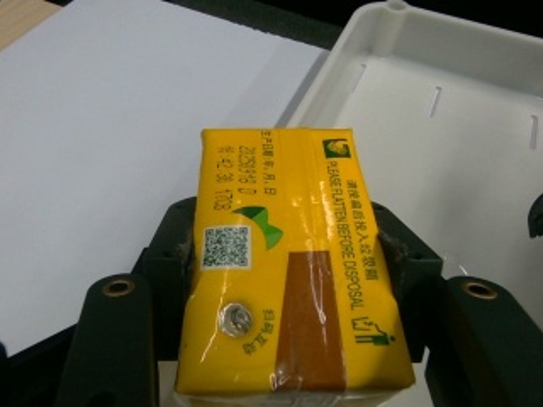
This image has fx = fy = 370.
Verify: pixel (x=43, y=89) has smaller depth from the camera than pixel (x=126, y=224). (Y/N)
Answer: N
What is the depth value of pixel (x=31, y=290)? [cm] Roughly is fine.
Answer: 18
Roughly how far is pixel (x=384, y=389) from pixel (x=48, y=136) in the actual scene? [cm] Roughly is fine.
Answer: 24
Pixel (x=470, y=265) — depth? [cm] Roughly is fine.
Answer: 20
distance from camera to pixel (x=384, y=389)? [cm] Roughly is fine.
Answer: 7
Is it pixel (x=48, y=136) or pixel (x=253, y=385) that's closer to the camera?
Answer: pixel (x=253, y=385)
